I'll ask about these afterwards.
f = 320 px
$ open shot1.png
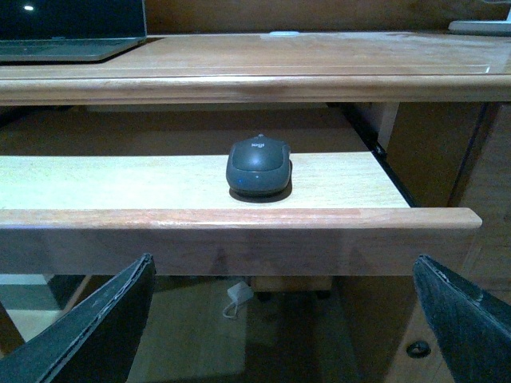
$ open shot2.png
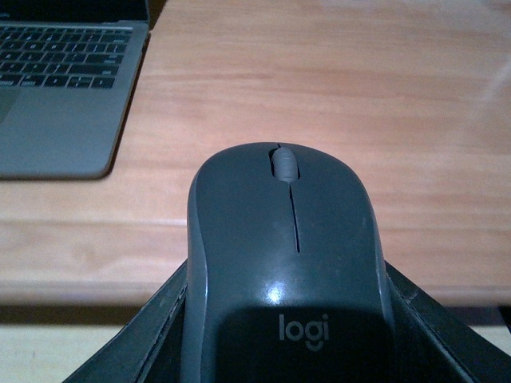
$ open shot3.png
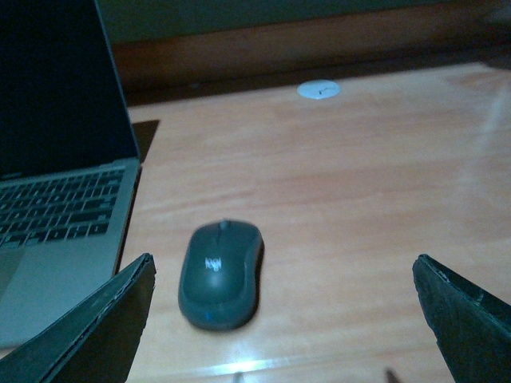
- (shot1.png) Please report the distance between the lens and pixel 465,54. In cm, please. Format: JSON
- {"result_cm": 42.6}
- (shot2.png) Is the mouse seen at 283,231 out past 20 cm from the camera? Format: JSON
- {"result": false}
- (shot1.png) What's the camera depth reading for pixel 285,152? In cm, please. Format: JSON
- {"result_cm": 27.7}
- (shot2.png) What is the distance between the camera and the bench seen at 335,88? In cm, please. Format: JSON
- {"result_cm": 31.0}
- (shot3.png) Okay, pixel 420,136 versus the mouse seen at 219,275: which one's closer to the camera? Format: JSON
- {"result": "mouse seen at 219,275"}
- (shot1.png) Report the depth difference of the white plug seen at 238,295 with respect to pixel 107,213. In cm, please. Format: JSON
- {"result_cm": 82.7}
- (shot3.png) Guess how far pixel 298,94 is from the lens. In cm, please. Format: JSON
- {"result_cm": 50.7}
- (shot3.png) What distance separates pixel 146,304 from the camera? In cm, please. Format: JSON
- {"result_cm": 9.4}
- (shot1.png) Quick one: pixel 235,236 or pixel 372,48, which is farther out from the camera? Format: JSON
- {"result": "pixel 372,48"}
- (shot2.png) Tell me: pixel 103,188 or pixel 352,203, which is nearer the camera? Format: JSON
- {"result": "pixel 352,203"}
